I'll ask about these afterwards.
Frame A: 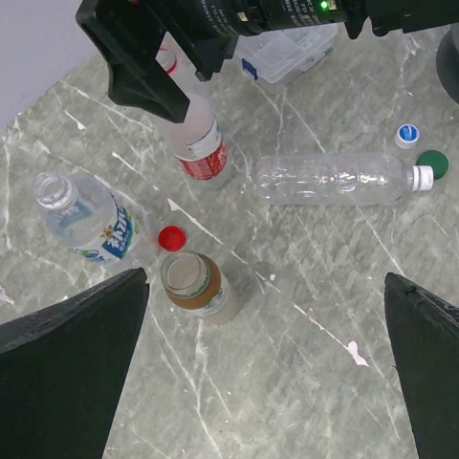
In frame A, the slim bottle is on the right.
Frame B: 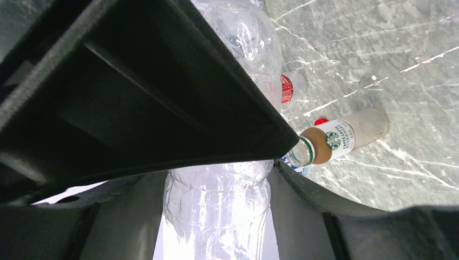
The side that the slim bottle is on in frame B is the right.
